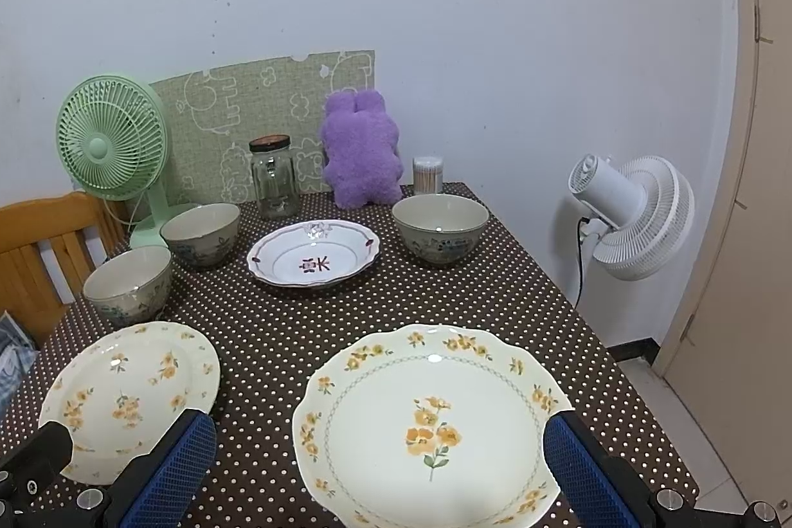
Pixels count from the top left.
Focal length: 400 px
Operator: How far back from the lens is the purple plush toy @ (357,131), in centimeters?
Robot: Along the camera's viewing axis, the purple plush toy @ (357,131) is 63.7 cm out.
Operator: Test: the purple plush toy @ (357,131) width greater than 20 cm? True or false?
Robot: false
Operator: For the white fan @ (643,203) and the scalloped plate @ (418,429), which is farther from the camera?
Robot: Of the white fan @ (643,203) and the scalloped plate @ (418,429), the more distant from the viewpoint is the white fan.
